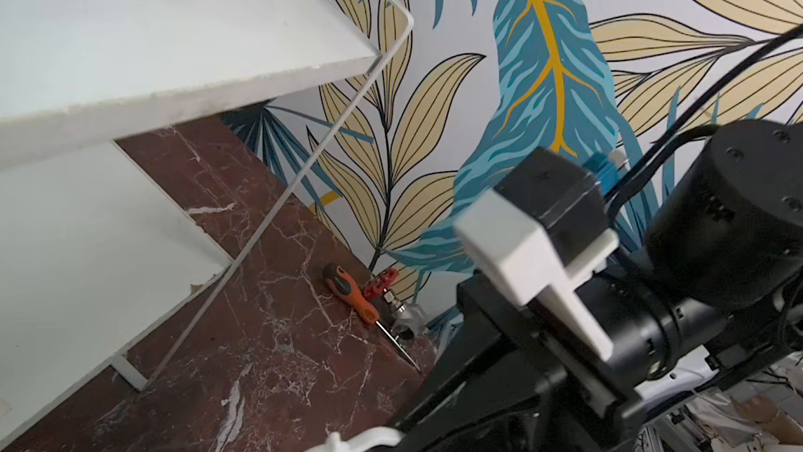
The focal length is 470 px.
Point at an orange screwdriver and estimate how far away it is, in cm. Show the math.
Location: (343, 286)
Edges: (325, 266), (415, 369)
Size in the image = sqrt((415 - 325)^2 + (369 - 266)^2) = 137 px
Physical size: about 19.1 cm
Depth = focal length * physical size / size in the image = 470 * 19.1 / 137 = 65.5 cm
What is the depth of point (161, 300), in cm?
28.1
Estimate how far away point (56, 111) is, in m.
0.082
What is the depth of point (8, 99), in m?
0.076
